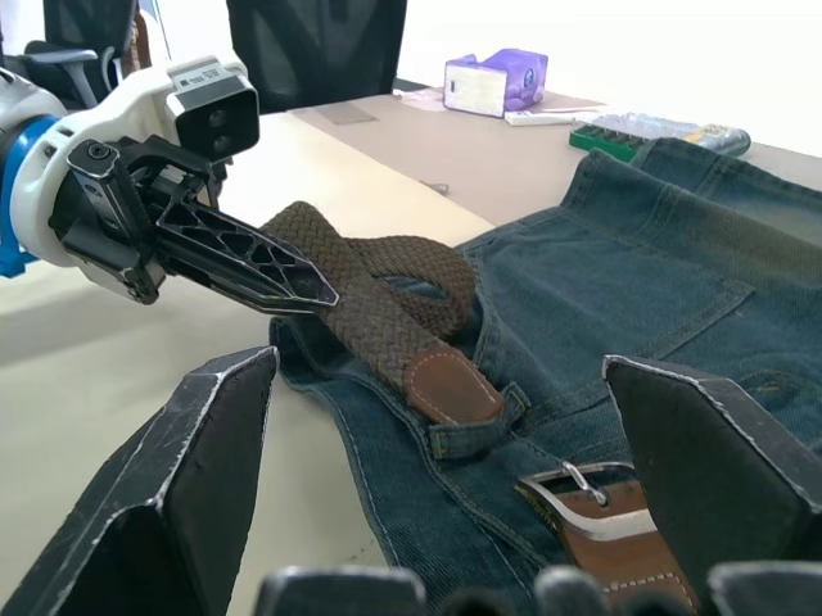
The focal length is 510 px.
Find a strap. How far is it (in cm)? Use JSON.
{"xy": [389, 326], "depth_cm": 21.2}
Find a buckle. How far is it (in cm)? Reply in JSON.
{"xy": [563, 513], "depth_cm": 16.0}
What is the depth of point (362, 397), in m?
0.22
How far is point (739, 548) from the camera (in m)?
0.07
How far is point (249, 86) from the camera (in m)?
0.22
